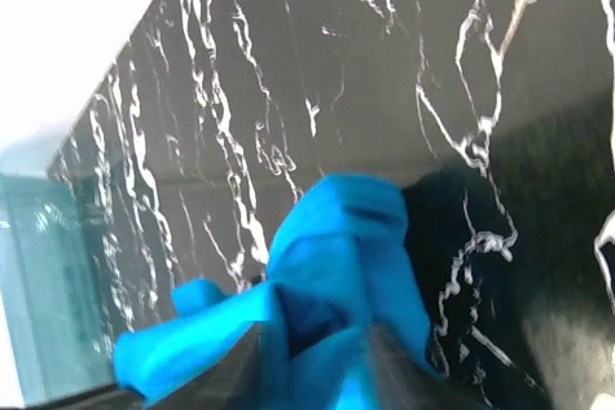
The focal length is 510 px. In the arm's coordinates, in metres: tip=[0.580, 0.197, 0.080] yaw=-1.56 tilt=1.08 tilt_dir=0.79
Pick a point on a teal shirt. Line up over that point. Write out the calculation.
Teal shirt: at (329, 264)
Where the gripper would land: (356, 323)
Offset right in the image ≈ -0.013 m
Offset up in the image ≈ 0.017 m
Image right, in the arm's axes = (cos(yaw), sin(yaw)) = (cos(-1.56), sin(-1.56)) = (0.011, -1.000)
Image up, in the arm's axes = (-sin(yaw), cos(yaw)) = (1.000, 0.011)
Move = offset right × image right + offset up × image up = -0.013 × (0.011, -1.000) + 0.017 × (1.000, 0.011) = (0.017, 0.013) m
Goal = tip + move = (0.580, 0.197) + (0.017, 0.013) = (0.597, 0.210) m
Distance to move = √(0.017² + 0.013²) = 0.021 m
Lined up before the move (within 0.02 m)? 0.021 ≥ 0.02, so no
